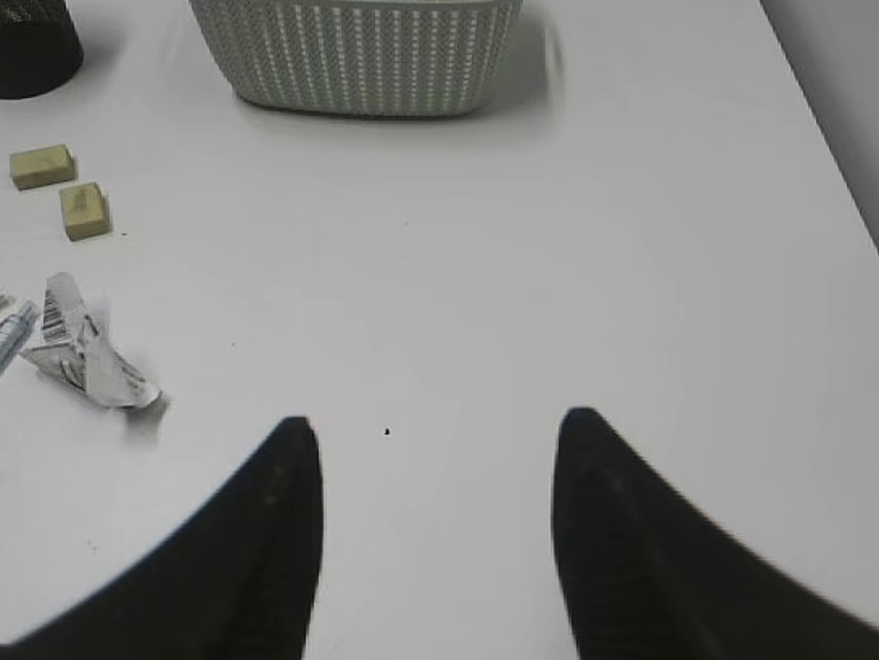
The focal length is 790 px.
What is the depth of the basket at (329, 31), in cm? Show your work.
True size ≈ 18.2 cm
Edge pixels: (203, 33), (511, 33)
Size in the image = 511 - 203 = 308 px
Depth = focal length × true size / size in the image = 790 × 18.2 / 308 = 46.7 cm
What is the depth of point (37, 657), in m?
0.063
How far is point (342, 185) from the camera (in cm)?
47.4
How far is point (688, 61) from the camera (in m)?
0.555
